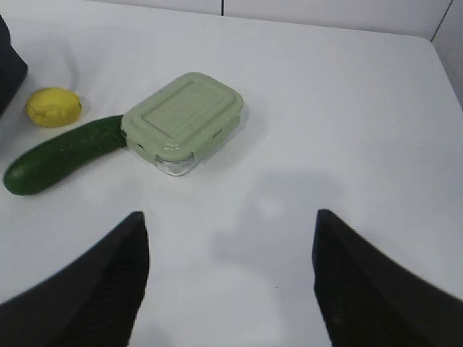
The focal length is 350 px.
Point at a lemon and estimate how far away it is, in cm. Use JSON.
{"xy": [53, 106], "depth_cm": 45.0}
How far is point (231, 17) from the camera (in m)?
0.670
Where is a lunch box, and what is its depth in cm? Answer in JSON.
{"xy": [184, 120], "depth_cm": 41.2}
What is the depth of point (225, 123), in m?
0.420
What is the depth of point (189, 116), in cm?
41.7
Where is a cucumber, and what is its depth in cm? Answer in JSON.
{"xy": [61, 153], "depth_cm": 40.3}
